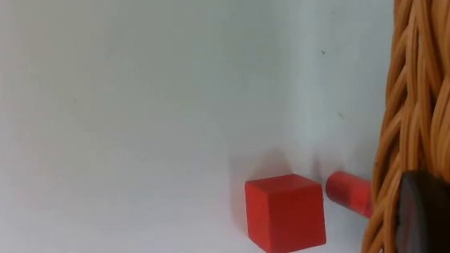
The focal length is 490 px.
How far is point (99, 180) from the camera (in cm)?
37.8
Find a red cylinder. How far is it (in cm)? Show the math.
Pixel: (348, 190)
Opposite edges: (345, 206), (358, 177)
Span in pixels = √((358 - 345)² + (206 - 177)²) = 32 px
Real span ≈ 2.7 cm
Depth = focal length × real span / span in pixels = 490 × 2.7 / 32 = 41.3 cm
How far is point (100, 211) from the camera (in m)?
0.377
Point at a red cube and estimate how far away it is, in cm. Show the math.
Pixel: (284, 205)
Opposite edges: (247, 216), (323, 210)
Span in pixels = √((323 - 247)² + (216 - 210)²) = 76 px
Real span ≈ 6.4 cm
Depth = focal length × real span / span in pixels = 490 × 6.4 / 76 = 41.3 cm
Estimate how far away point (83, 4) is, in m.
0.378
